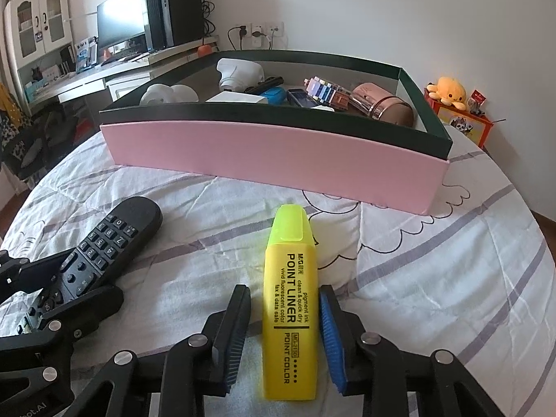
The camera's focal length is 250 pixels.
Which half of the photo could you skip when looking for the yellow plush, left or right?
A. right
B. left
B
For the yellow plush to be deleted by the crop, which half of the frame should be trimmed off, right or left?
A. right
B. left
A
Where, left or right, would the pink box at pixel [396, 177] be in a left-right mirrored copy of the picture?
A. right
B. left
B
